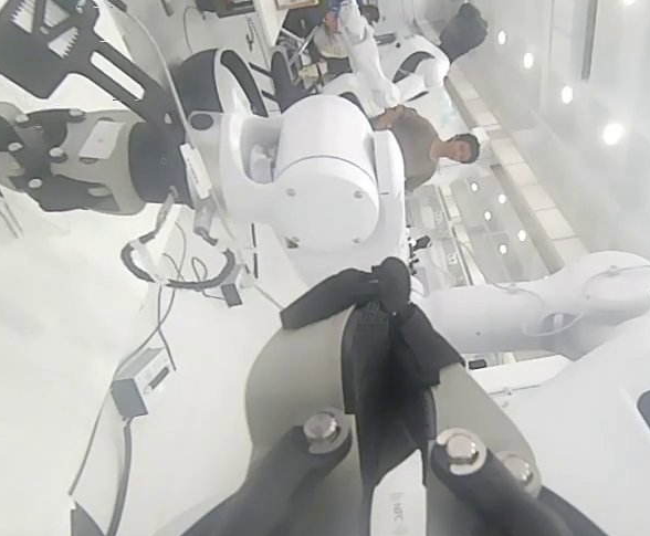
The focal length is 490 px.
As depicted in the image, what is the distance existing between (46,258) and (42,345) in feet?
0.258

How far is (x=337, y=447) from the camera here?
86 millimetres

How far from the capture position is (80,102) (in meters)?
0.592

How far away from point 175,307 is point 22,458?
182.0cm

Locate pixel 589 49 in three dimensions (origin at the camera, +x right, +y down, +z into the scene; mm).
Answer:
(2650, -2132, 4765)

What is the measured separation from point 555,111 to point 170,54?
4.402 meters

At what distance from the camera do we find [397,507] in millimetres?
391

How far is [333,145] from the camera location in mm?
358

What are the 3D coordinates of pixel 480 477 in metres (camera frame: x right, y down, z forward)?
(0.027, 0.036, 0.078)

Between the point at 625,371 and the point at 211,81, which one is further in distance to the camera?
the point at 211,81

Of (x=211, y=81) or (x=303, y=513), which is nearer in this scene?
(x=303, y=513)

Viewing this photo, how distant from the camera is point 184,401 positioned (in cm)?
199.6

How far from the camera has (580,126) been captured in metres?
5.053

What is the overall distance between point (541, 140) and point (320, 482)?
20.643ft

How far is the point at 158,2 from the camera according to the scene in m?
2.644

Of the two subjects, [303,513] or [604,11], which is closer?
[303,513]

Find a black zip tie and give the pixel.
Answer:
[381, 294]

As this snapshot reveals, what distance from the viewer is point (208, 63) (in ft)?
7.856
